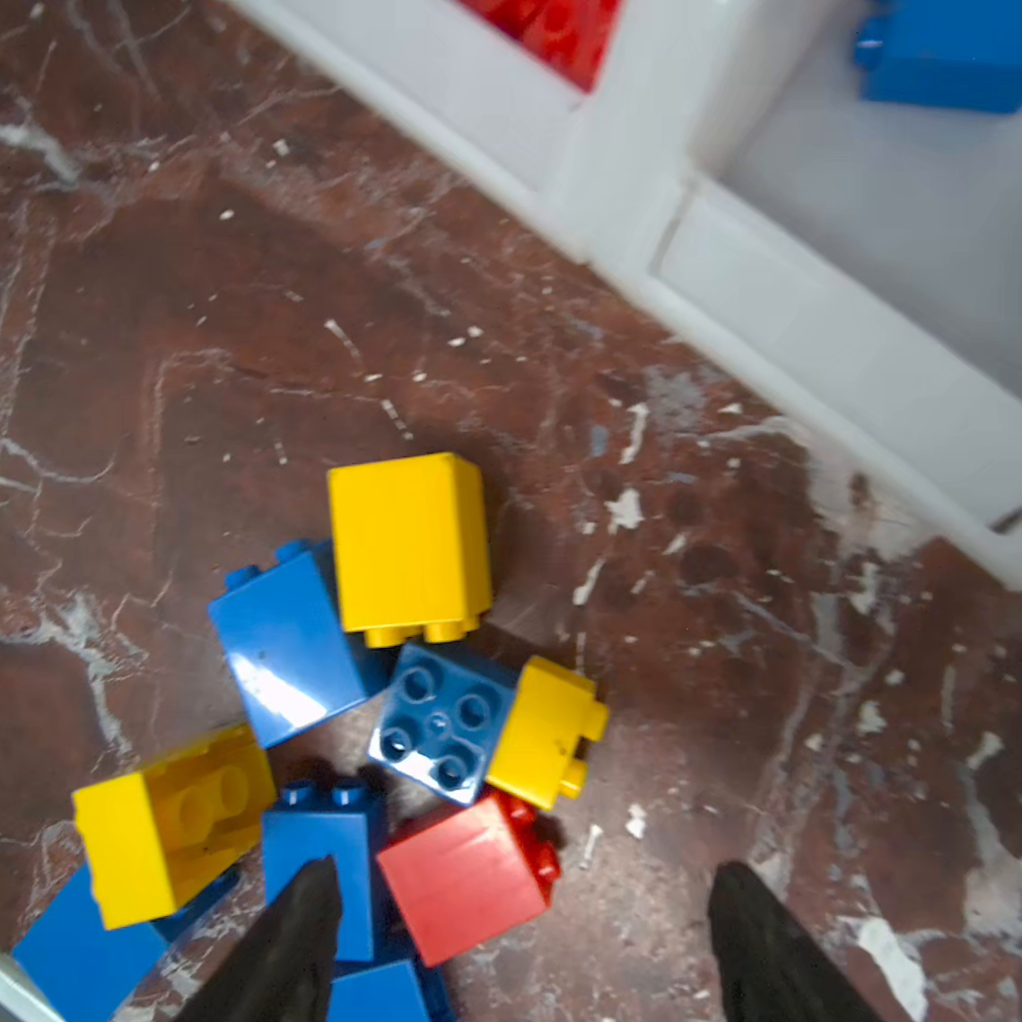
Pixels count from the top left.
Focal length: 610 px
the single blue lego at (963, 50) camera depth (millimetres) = 139
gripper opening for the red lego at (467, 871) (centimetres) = 4.3
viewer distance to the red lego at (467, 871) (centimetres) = 16.3
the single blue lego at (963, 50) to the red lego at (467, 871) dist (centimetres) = 22.2
